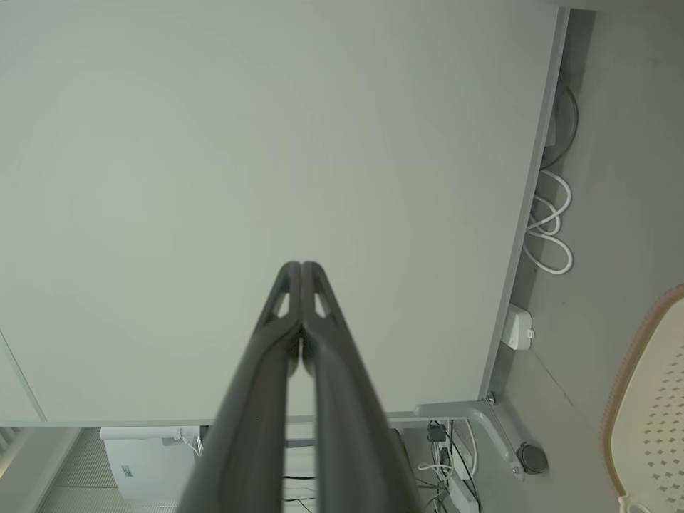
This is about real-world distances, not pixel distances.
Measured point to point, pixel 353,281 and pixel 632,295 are 0.464 metres apart.
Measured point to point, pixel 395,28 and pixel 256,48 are 0.222 metres apart.
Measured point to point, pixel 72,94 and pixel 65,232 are 0.263 metres apart.
